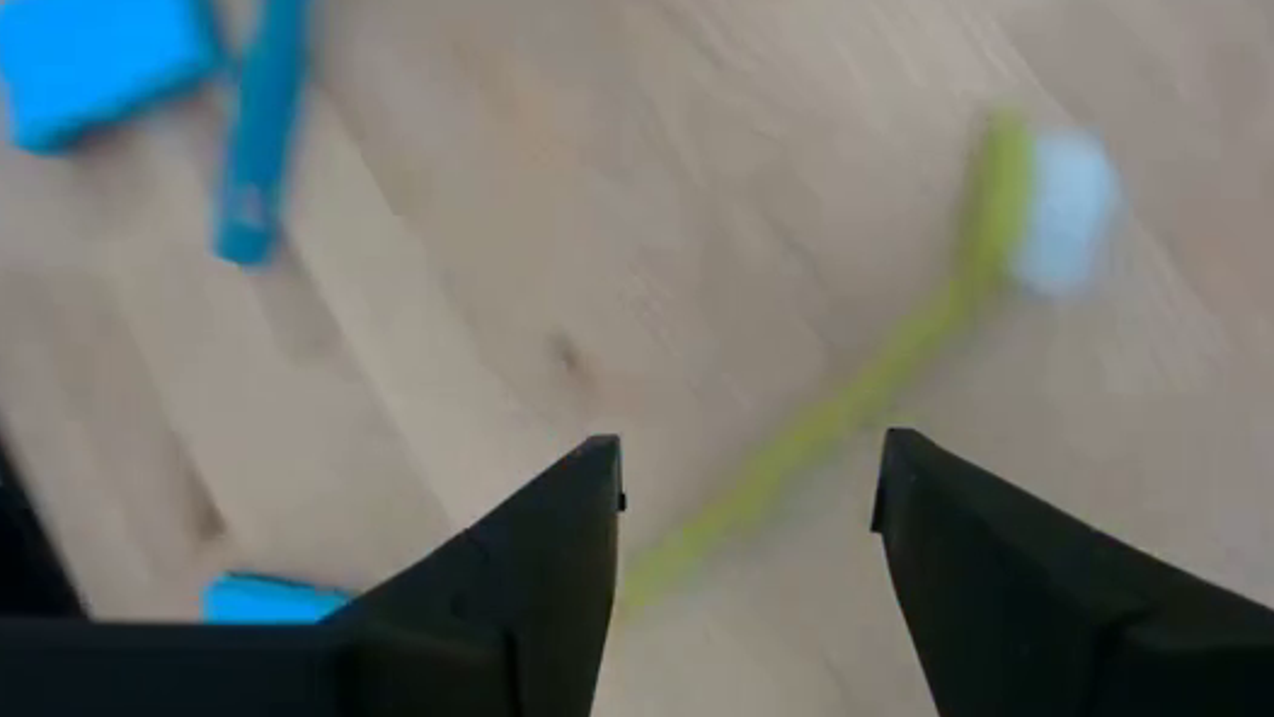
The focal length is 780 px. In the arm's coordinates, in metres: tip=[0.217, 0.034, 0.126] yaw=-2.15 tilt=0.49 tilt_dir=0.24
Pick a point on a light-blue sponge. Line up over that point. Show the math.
Light-blue sponge: at (100, 42)
Spot straight below the gripper: (865, 377)
Gap right in the image ≈ -0.292 m
Gap up in the image ≈ 0.126 m
Image right, in the arm's axes = (cos(yaw), sin(yaw)) = (cos(-2.15), sin(-2.15)) = (-0.547, -0.837)
Image up, in the arm's axes = (-sin(yaw), cos(yaw)) = (0.837, -0.547)
Move = gap right × image right + gap up × image up = -0.292 × (-0.547, -0.837) + 0.126 × (0.837, -0.547) = (0.265, 0.175) m
Goal = tip + move = (0.217, 0.034) + (0.265, 0.175) = (0.482, 0.209) m
Distance to move = √(0.265² + 0.175²) = 0.318 m
Lined up before moving (within 0.02 m)? 0.318 ≥ 0.02, so no
